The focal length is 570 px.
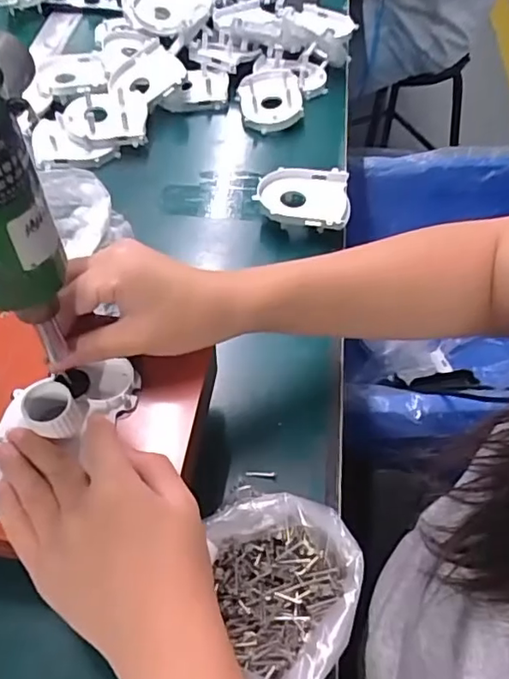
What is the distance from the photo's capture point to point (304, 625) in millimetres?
300

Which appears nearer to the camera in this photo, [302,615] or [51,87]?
[302,615]

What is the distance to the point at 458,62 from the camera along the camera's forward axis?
113.3 cm

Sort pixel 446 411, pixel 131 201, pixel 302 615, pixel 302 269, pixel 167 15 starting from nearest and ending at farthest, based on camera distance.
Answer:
pixel 302 615 → pixel 302 269 → pixel 131 201 → pixel 446 411 → pixel 167 15

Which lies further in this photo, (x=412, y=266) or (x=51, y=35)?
(x=51, y=35)

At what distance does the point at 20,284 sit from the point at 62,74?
483mm

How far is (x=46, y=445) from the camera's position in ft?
0.992

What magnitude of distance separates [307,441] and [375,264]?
5.08 inches

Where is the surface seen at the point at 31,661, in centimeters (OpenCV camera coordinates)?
(-12.7, 18.4, 31.0)

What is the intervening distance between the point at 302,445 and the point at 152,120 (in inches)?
15.71

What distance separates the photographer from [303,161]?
62.1 cm

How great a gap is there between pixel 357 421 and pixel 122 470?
0.367m

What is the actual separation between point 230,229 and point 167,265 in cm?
21.1

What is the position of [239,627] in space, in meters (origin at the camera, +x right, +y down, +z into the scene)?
(-0.008, 0.158, 0.301)

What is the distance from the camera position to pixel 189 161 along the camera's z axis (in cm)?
58.3

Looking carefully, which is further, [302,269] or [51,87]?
[51,87]

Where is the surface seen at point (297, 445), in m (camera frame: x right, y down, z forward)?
(0.030, 0.076, 0.395)

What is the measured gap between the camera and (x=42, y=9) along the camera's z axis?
75.6 centimetres

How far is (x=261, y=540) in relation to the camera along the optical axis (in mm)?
322

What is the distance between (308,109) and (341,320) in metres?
0.343

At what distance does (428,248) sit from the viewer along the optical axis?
379 millimetres

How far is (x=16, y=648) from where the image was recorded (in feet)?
1.027

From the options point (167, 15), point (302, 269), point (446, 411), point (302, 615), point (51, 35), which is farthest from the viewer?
point (51, 35)
